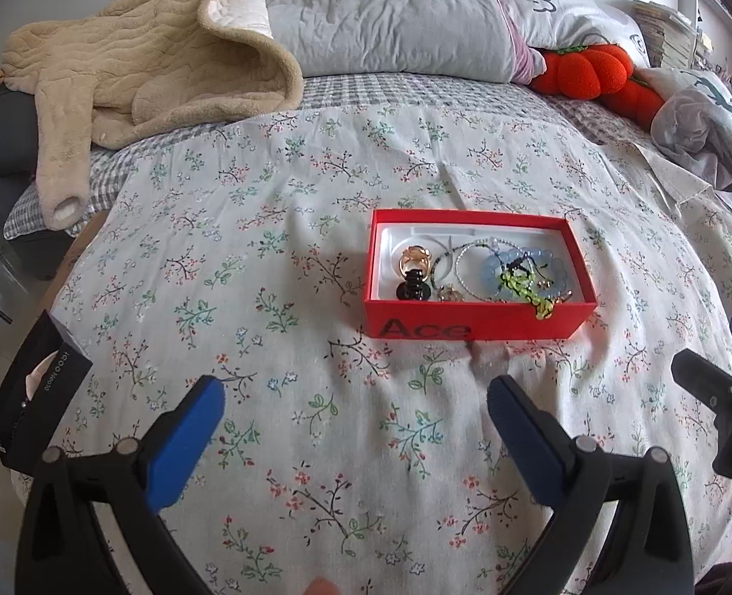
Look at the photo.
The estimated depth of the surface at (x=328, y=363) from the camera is 236 mm.
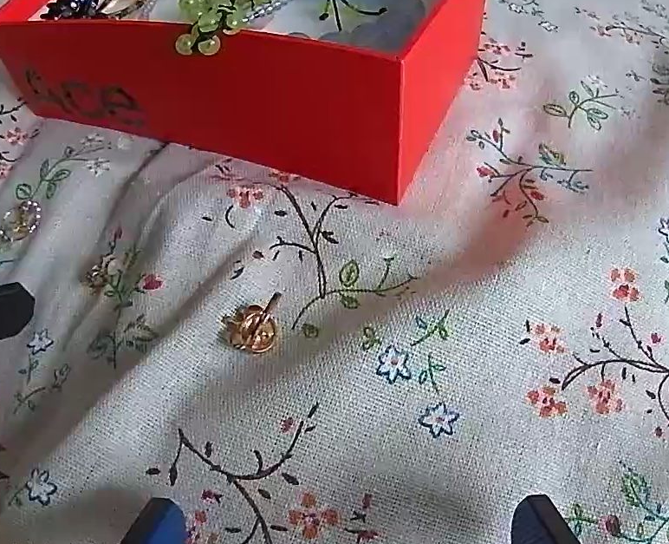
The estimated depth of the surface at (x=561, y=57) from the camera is 210 mm.
